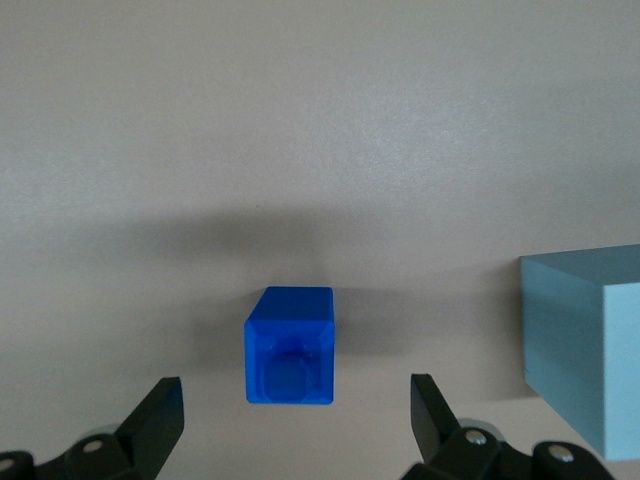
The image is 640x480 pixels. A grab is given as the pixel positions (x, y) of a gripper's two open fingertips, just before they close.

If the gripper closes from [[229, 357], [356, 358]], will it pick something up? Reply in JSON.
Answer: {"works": true}

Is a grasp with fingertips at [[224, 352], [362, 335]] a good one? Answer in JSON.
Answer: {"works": true}

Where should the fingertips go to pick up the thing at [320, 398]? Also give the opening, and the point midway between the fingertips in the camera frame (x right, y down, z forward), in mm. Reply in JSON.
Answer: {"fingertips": [[232, 345], [353, 346]], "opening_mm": 67, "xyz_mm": [-18, 58, 214]}

